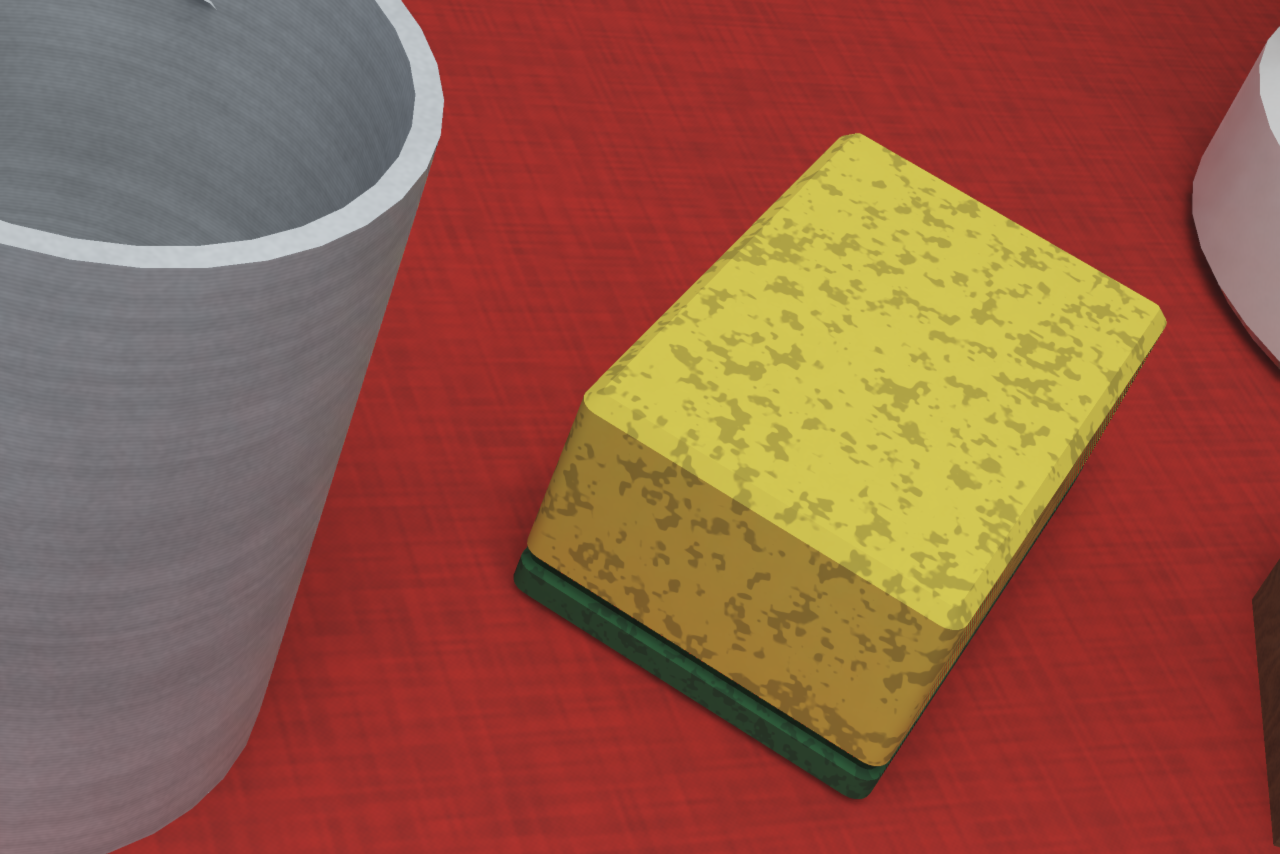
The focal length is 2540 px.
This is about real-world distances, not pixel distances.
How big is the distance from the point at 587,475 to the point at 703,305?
0.100ft

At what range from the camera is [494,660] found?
1.091 ft

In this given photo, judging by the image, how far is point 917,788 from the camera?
0.339 metres

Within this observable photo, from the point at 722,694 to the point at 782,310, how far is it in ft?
0.173

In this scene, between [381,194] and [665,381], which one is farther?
[665,381]

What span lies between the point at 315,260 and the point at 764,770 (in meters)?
0.121

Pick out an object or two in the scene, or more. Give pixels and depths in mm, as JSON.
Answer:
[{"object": "sponge", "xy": [835, 457], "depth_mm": 325}]

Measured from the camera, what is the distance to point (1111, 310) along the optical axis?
36.8 centimetres

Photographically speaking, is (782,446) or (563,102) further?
(563,102)

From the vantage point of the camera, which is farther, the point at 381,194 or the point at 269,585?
the point at 269,585

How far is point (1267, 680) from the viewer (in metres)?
0.373

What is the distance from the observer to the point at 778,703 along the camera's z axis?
0.330 metres

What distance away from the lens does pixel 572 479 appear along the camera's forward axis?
0.327 meters

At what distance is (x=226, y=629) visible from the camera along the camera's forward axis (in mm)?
276

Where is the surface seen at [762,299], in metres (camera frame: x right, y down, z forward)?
(0.017, -0.017, 0.345)

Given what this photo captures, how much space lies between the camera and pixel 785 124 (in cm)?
44.6

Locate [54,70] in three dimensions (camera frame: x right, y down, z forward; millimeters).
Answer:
(-68, -41, 293)

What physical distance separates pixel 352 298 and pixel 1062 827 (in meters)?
0.142
